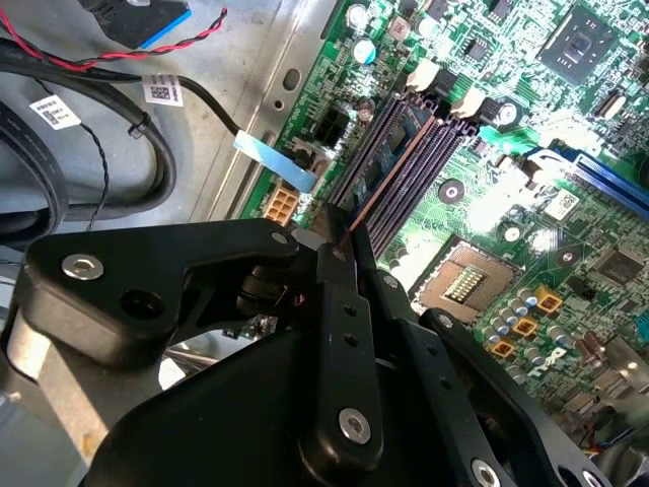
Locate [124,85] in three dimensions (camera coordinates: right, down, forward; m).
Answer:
(-0.082, -0.065, 0.164)

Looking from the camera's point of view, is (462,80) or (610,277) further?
(610,277)

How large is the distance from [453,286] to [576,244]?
0.06m

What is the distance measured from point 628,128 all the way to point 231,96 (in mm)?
172

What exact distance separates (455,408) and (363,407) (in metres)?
0.02

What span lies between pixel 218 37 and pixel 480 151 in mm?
121

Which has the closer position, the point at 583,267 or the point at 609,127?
the point at 609,127

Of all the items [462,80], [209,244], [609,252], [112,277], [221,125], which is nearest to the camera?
[112,277]

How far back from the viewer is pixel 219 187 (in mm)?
194

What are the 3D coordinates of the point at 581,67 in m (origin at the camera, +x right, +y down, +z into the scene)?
(0.104, -0.070, 0.159)

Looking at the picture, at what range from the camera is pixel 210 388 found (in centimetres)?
6.6

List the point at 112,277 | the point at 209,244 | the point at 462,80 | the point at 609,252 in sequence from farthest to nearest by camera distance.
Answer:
the point at 609,252, the point at 462,80, the point at 209,244, the point at 112,277

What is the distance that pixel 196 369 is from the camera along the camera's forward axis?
229 mm

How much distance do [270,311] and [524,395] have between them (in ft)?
0.22

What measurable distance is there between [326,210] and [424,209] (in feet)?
0.16

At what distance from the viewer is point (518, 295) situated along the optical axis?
0.703 feet

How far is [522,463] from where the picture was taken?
8.1cm

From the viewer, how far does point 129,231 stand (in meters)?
0.08

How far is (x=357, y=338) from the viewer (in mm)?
83

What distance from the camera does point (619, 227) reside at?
0.20 metres

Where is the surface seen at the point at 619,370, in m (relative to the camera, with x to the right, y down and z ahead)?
(0.172, 0.074, 0.230)

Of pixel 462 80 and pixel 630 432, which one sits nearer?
pixel 462 80

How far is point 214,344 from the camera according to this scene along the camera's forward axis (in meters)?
0.24
